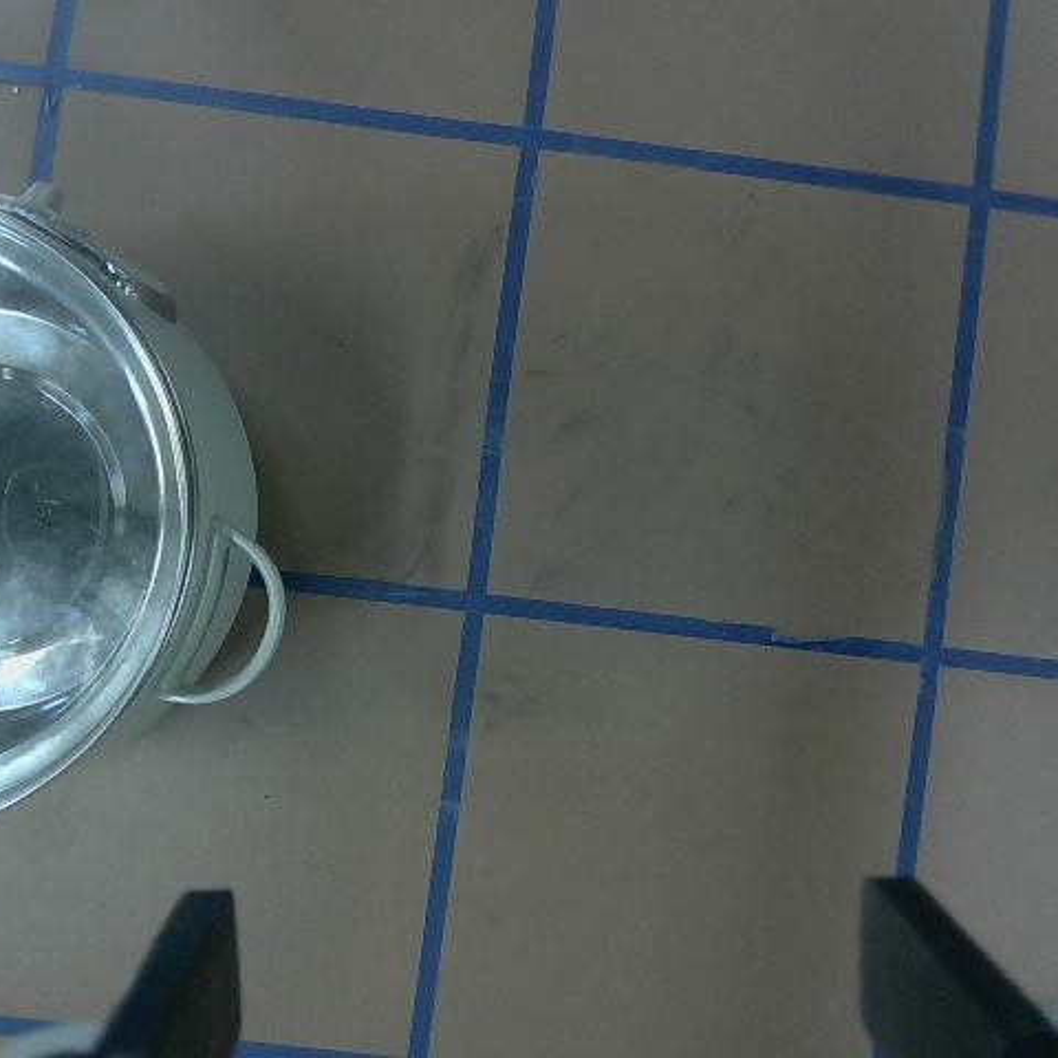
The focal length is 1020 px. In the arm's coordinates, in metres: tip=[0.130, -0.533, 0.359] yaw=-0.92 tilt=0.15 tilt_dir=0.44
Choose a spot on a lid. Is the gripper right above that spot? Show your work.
Lid: pixel (20, 552)
Spot straight below the gripper: (469, 683)
Offset right in the image: about -0.199 m
Offset up in the image: about 0.067 m
Image right, in the arm's axes = (cos(yaw), sin(yaw)) = (cos(-0.92), sin(-0.92)) = (0.606, -0.796)
Image up, in the arm's axes = (-sin(yaw), cos(yaw)) = (0.796, 0.606)
Move = offset right * image right + offset up * image up = -0.199 * (0.606, -0.796) + 0.067 * (0.796, 0.606) = (-0.067, 0.199) m
New position = tip + move = (0.130, -0.533) + (-0.067, 0.199) = (0.063, -0.334) m
Distance to move = sqrt((-0.067)^2 + 0.199^2) = 0.210 m
Lined up (within 0.02 m)? 0.210 >= 0.02, so no
